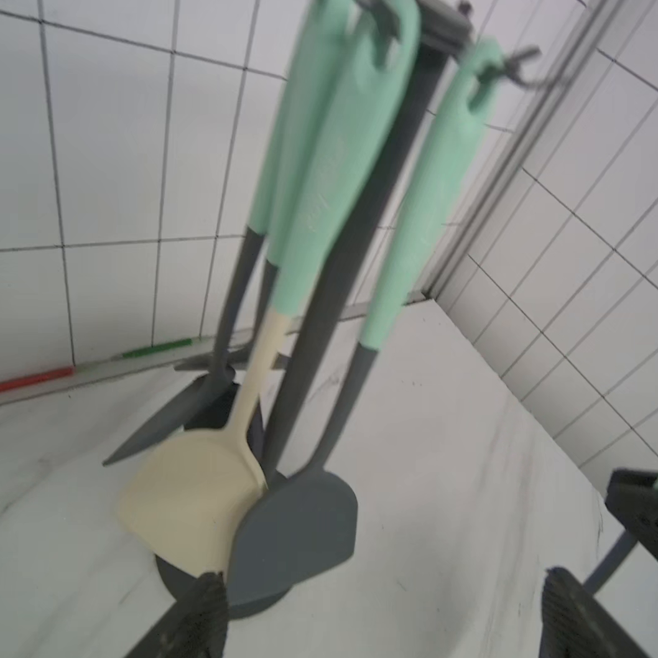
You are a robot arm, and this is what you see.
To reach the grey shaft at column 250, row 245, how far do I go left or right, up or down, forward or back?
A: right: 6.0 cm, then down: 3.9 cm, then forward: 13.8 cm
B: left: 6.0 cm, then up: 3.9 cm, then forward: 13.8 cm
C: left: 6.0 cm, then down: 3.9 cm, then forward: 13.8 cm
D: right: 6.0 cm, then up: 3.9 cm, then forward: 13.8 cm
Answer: B
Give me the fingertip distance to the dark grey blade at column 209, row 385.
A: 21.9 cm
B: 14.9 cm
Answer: A
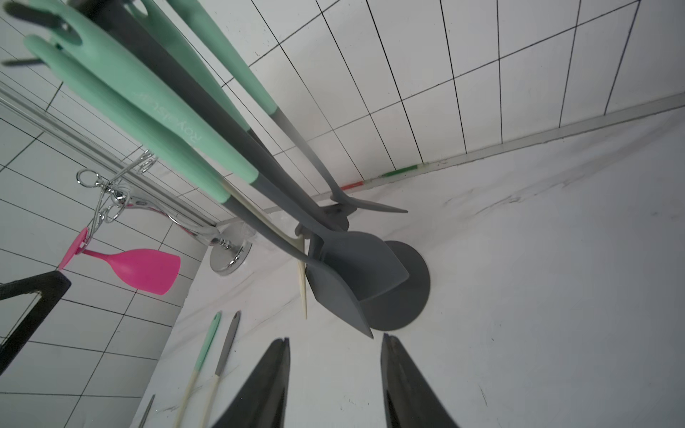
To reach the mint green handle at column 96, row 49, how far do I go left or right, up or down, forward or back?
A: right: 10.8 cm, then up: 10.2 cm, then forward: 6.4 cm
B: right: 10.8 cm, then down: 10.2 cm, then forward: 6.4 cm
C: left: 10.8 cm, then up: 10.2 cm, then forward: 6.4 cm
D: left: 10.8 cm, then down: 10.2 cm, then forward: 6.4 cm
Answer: C
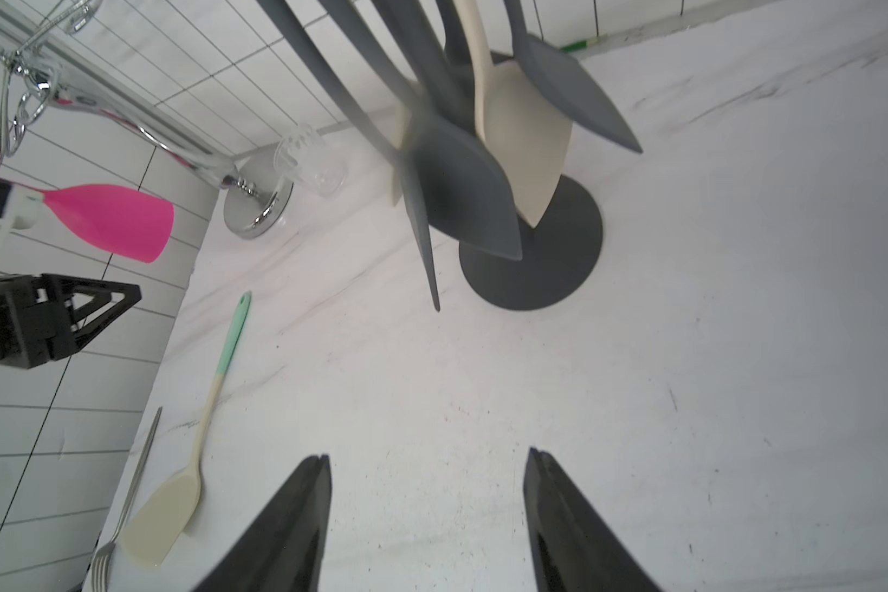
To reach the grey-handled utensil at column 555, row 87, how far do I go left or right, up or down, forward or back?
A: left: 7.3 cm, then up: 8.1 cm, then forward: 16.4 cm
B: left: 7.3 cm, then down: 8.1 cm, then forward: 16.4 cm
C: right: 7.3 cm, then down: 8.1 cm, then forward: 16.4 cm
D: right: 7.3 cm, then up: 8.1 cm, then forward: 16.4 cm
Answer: D
